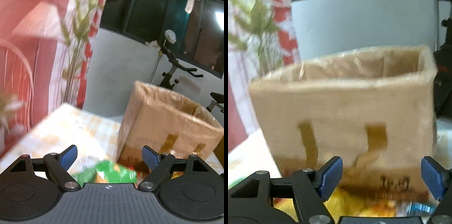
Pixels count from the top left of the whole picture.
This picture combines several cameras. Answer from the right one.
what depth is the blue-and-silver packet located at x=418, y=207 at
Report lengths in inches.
10.2

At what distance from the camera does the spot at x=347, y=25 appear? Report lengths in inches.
49.9

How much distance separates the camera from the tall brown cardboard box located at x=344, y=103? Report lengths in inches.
10.6

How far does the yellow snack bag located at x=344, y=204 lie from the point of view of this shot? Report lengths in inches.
11.0

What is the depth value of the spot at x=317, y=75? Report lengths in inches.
19.4

